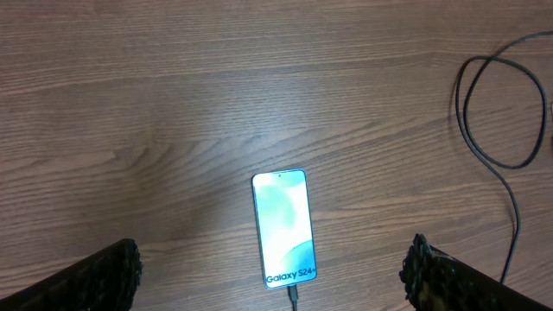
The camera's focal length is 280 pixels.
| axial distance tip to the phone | 23 cm |
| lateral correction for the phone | Right |
